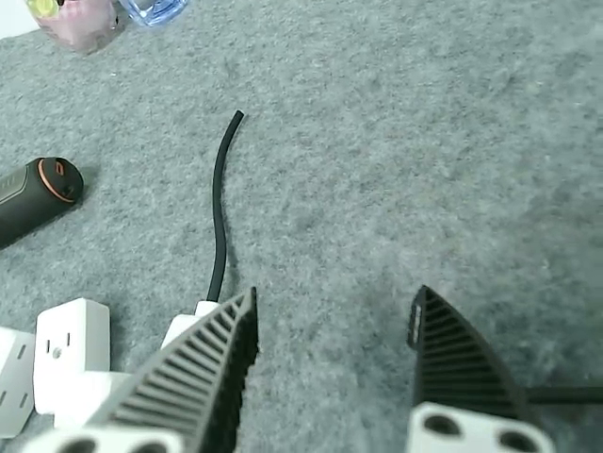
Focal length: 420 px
Tell me how far into the scene the spot at pixel 551,366 sits, measured from the camera.
A) 11.8 inches B) 5.8 inches C) 2.9 inches
Answer:
B) 5.8 inches
How far back from the lens is the spot at pixel 9,435?
A) 5.4 inches B) 8.1 inches
Answer:
B) 8.1 inches
Please tell me the depth of the spot at pixel 443,249 as seen from the camera.
A) 11.0 inches B) 7.2 inches
Answer:
B) 7.2 inches
Need the farther of the spot at pixel 201,412 and the spot at pixel 382,401 from the camera.
A) the spot at pixel 382,401 B) the spot at pixel 201,412
Answer:
A) the spot at pixel 382,401
Give the range difference of the spot at pixel 70,246 relative to the spot at pixel 560,359.
A) 22.0 inches B) 10.1 inches C) 4.7 inches D) 2.2 inches
Answer:
C) 4.7 inches
what's the real distance the spot at pixel 382,401 to the spot at pixel 9,435
A) 7.2 inches B) 14.3 inches C) 28.3 inches
Answer:
A) 7.2 inches
